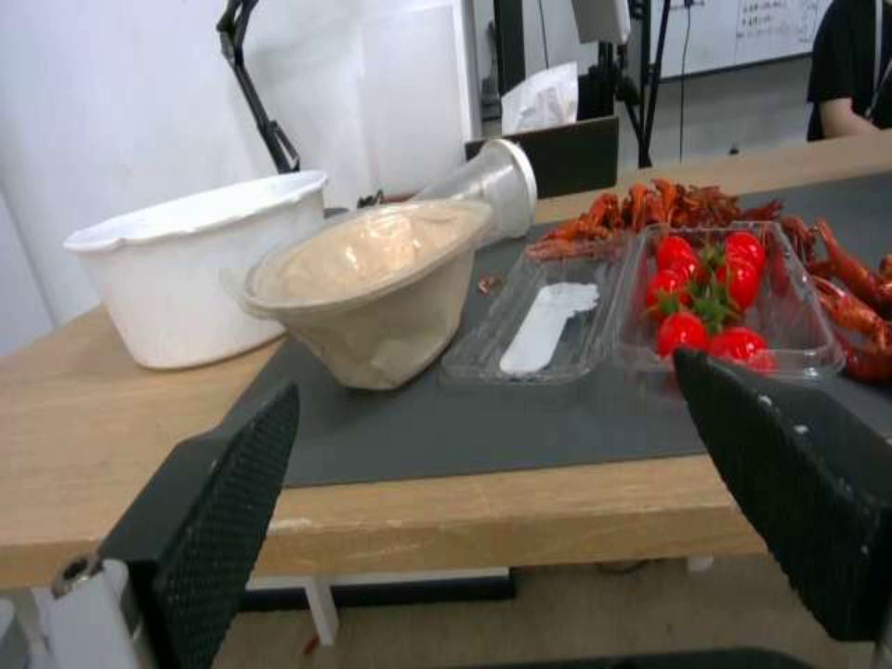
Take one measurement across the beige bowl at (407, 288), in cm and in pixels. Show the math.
Physical size ≈ 12.5 cm
Opposite edges: (329, 227), (457, 327)
Apparent size = √((457 - 329)² + (327 - 227)²) = 162 px
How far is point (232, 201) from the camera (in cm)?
53.1
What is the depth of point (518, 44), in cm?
87.7
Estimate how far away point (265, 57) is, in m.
0.782
